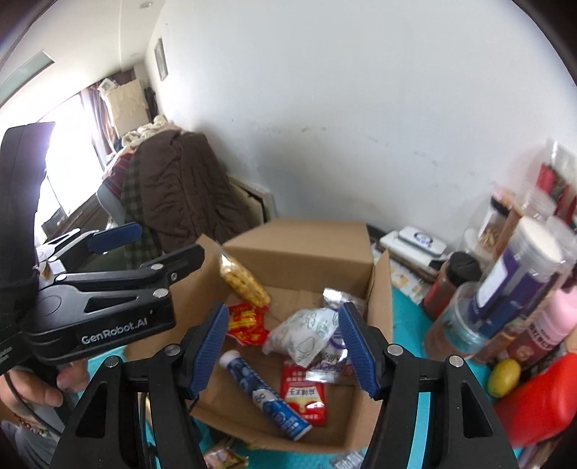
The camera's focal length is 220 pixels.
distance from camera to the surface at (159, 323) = 0.084m
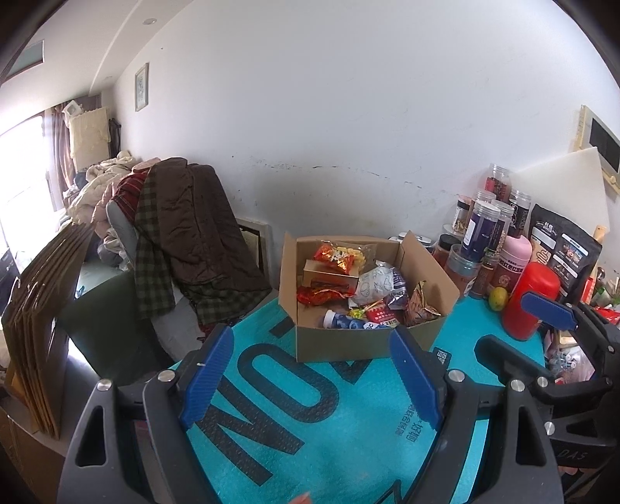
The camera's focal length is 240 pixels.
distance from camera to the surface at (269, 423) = 0.260m
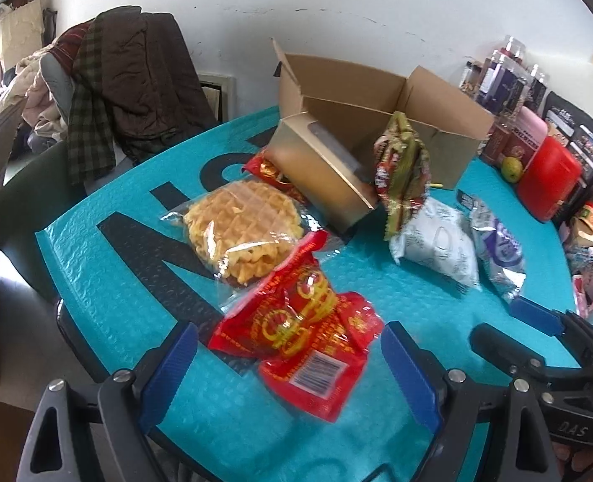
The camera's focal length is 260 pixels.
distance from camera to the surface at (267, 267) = 0.170m
